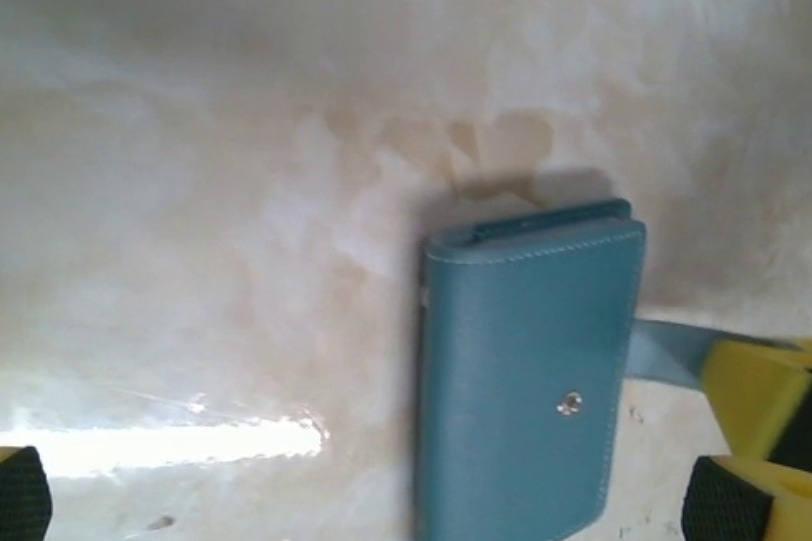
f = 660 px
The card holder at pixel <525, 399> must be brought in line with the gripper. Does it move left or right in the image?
Left
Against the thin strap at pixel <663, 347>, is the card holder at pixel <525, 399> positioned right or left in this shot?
Left
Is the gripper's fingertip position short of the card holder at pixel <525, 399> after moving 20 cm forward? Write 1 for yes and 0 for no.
0
